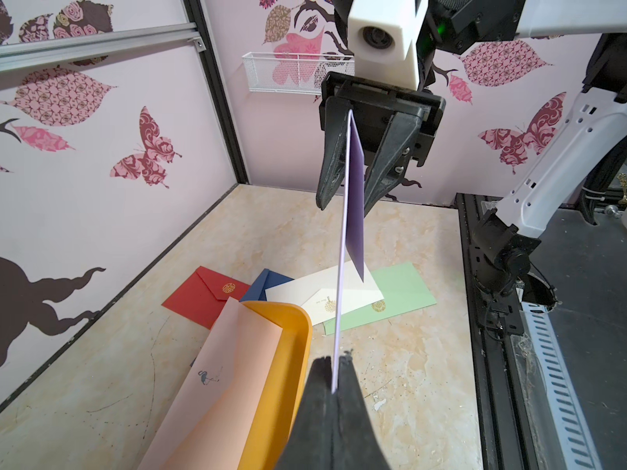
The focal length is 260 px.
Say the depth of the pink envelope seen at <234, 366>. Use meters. 0.397
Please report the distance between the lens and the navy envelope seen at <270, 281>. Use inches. 23.1
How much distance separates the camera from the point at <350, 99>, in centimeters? 20.5
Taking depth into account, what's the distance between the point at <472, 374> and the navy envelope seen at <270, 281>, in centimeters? 40.2
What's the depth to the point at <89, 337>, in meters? 0.535
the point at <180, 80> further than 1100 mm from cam No.
